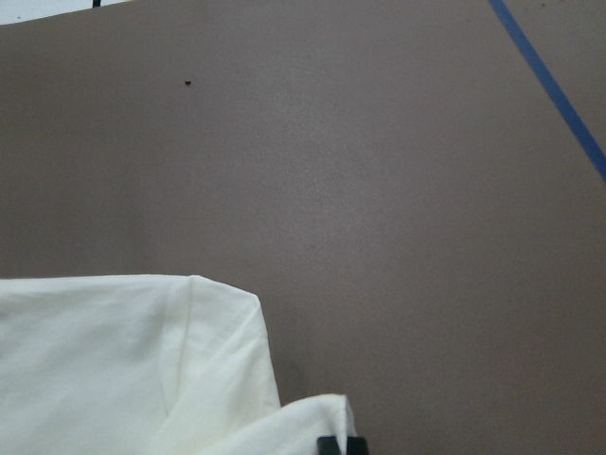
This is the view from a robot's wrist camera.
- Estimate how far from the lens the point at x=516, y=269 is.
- 225 millimetres
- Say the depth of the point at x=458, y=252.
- 228 millimetres
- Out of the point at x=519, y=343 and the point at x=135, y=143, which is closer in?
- the point at x=519, y=343
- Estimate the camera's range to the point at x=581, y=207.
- 241 millimetres
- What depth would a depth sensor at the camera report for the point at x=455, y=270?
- 224 millimetres
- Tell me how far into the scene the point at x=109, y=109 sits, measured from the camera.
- 256 millimetres
